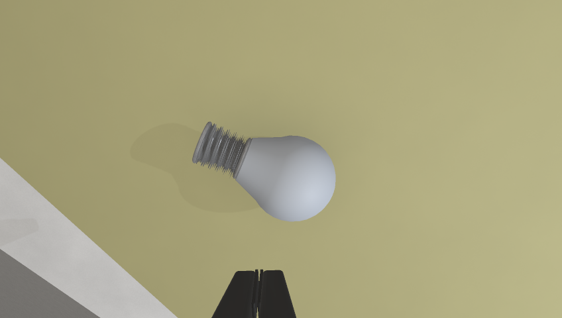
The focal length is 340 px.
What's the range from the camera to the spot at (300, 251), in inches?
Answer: Roughly 9.7 in from the viewpoint.
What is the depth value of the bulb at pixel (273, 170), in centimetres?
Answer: I'd estimate 17.6 cm.
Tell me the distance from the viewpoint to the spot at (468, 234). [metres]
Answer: 0.238 m from the camera.
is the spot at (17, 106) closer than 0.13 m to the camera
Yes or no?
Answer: No
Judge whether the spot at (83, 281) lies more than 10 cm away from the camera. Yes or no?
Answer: Yes
